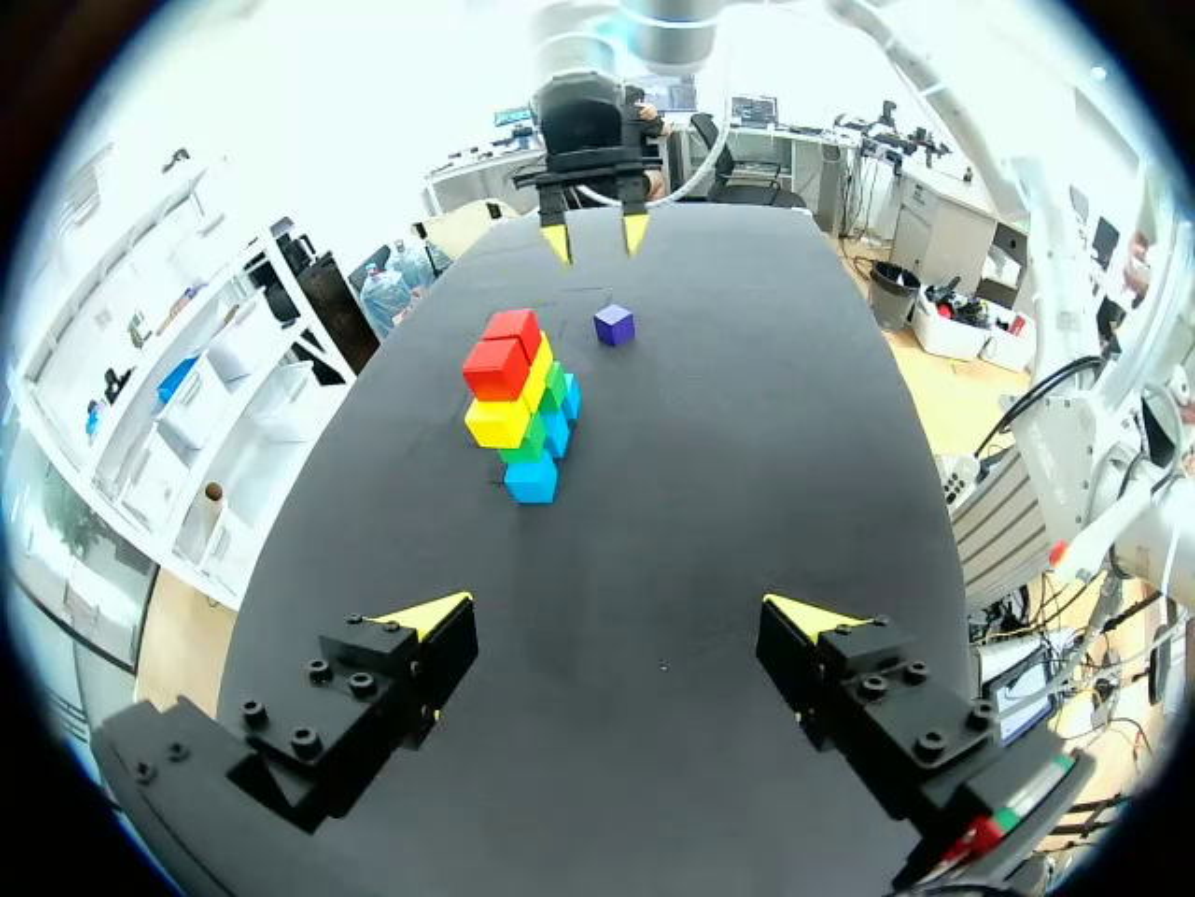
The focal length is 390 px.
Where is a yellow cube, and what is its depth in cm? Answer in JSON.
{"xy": [495, 425], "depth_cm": 24.4}
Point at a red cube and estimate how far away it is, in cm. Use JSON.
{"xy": [495, 365], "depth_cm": 22.8}
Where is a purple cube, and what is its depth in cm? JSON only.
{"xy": [611, 322], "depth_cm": 38.6}
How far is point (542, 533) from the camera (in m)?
0.289
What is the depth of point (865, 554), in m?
0.238
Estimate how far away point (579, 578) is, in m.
0.264
